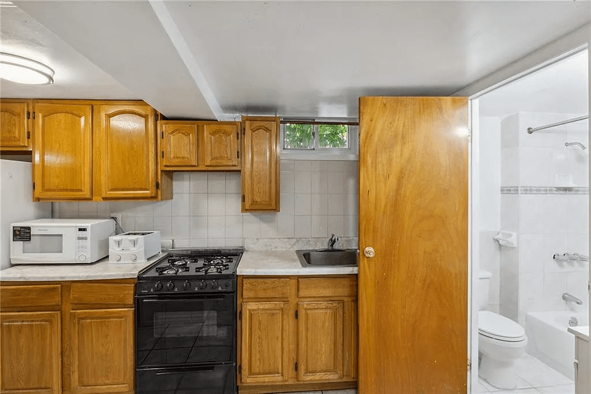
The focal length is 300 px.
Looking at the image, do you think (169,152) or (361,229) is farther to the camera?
(169,152)

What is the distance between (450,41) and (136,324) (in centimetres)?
262

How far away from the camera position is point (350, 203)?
3000mm

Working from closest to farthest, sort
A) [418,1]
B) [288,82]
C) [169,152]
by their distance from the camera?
[418,1], [288,82], [169,152]

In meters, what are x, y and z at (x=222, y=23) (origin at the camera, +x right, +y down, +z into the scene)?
(-0.33, -0.78, 1.37)

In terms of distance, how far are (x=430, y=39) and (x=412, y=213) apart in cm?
112

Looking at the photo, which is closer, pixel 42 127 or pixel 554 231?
pixel 42 127

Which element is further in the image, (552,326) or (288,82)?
(552,326)

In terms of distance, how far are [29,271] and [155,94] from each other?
1.55m

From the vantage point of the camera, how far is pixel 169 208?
2.86 m

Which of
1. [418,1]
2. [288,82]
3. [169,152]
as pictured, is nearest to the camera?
[418,1]

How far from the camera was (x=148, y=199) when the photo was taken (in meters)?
2.54

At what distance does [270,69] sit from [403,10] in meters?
0.86

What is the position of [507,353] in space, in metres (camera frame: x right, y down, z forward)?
(1.62, 1.19, 2.31)

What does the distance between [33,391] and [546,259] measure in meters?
4.40

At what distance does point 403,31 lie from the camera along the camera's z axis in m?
1.44

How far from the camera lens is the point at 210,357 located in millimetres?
2186

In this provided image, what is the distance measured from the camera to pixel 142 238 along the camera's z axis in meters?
2.43

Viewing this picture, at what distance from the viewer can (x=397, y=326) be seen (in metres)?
2.16

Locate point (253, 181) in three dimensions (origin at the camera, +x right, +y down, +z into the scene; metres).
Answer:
(-0.37, -0.14, 2.62)

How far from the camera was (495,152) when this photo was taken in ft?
10.1

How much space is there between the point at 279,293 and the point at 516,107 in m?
2.67

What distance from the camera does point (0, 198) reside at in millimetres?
2188
